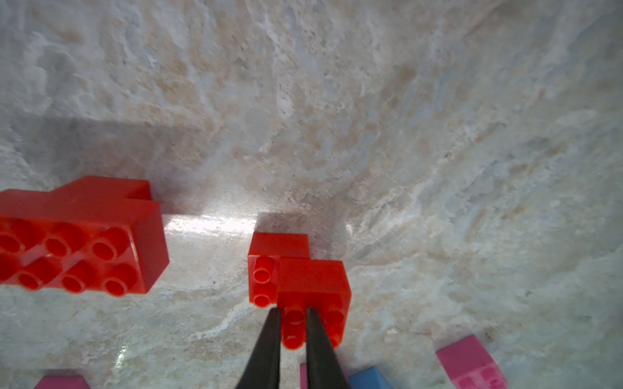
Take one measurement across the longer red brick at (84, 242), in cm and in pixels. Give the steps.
True span ≈ 5.0 cm
Edge pixels: (84, 178), (84, 291)
Span in pixels = 291 - 178 = 113 px
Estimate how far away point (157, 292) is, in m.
0.143
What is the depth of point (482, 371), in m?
0.150
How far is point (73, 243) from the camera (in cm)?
7.8
